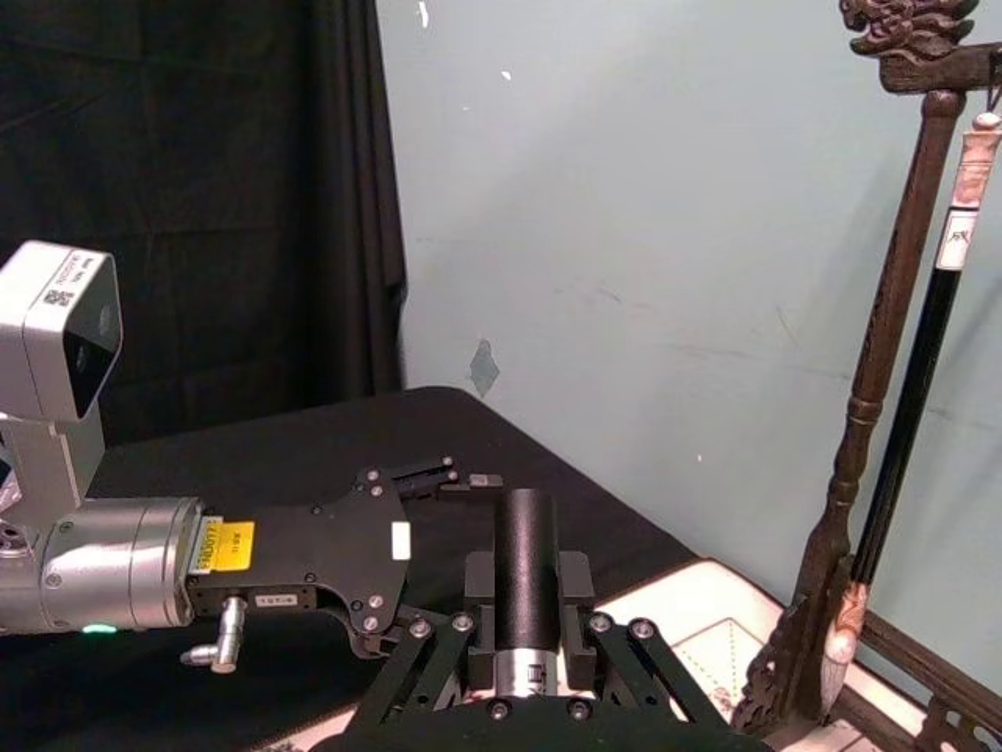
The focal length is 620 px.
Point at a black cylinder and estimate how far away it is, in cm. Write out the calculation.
Pixel: (526, 552)
Edge pixels: (527, 489), (527, 647)
Size in the image = 647 − 489 = 158 px
Actual size ≈ 4.1 cm
Depth = focal length × actual size ÷ size in the image = 620 × 4.1 ÷ 158 = 16.1 cm
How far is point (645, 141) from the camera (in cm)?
47.1
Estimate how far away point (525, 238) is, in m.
0.627
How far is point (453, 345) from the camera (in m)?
0.805
